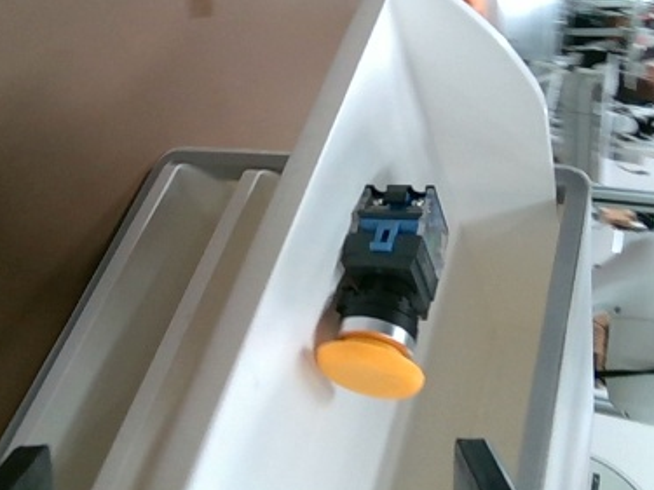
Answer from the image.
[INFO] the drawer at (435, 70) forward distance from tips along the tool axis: 16.5 cm
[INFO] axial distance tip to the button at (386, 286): 9.8 cm
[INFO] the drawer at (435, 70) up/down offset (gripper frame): 10.9 cm up
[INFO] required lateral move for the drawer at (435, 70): Right
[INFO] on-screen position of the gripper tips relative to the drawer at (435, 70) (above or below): Below
